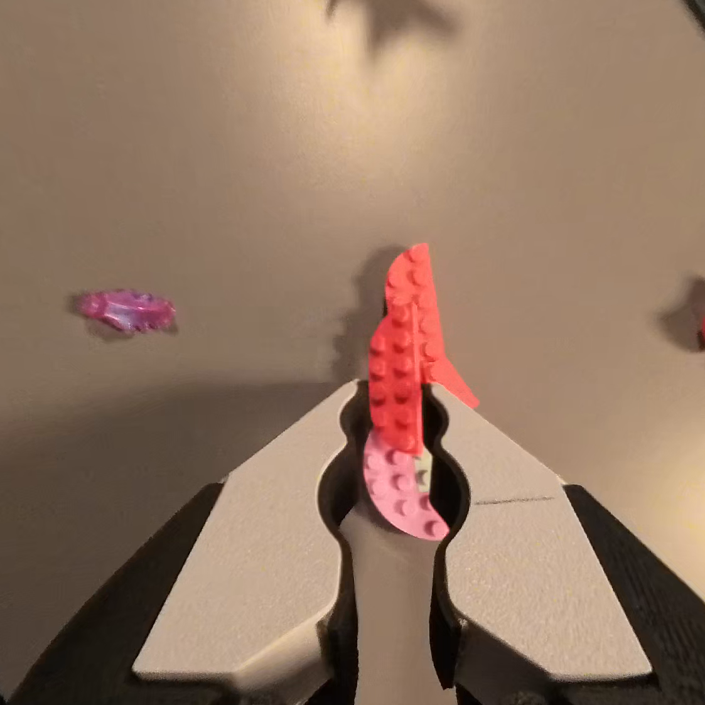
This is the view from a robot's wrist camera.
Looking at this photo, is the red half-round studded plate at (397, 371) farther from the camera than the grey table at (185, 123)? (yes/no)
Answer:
No.
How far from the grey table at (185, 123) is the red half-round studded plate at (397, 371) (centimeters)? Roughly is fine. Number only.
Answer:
11
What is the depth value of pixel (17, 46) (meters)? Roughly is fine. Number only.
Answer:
0.20
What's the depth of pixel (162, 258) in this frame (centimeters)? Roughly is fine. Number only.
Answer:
18
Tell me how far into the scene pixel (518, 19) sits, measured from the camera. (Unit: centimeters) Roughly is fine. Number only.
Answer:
20
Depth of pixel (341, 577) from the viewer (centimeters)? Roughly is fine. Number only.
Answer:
7
